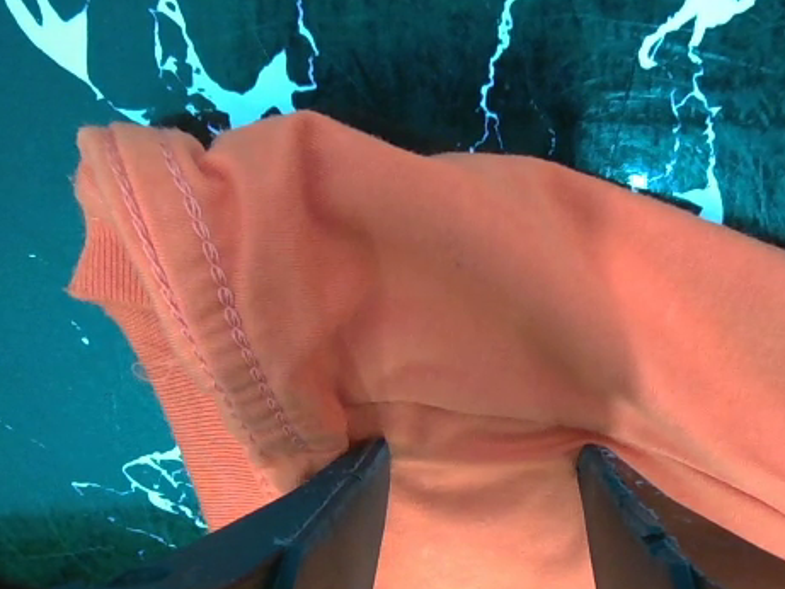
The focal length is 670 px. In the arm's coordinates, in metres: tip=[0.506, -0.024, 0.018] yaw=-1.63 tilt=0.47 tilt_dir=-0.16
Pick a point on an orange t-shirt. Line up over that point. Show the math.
Orange t-shirt: pixel (319, 288)
Spot straight below the gripper: (481, 458)
Offset right in the picture ≈ -0.031 m
Offset up in the picture ≈ 0.041 m
Picture right, in the arm's axes = (cos(yaw), sin(yaw)) = (cos(-1.63), sin(-1.63)) = (-0.059, -0.998)
Picture up, in the arm's axes = (-sin(yaw), cos(yaw)) = (0.998, -0.059)
Move = offset right * picture right + offset up * picture up = -0.031 * (-0.059, -0.998) + 0.041 * (0.998, -0.059) = (0.043, 0.029) m
New position = tip + move = (0.506, -0.024) + (0.043, 0.029) = (0.549, 0.005) m
Length of the move = sqrt(0.043^2 + 0.029^2) = 0.052 m
Lined up to begin with (within 0.02 m)? 0.052 >= 0.02, so no
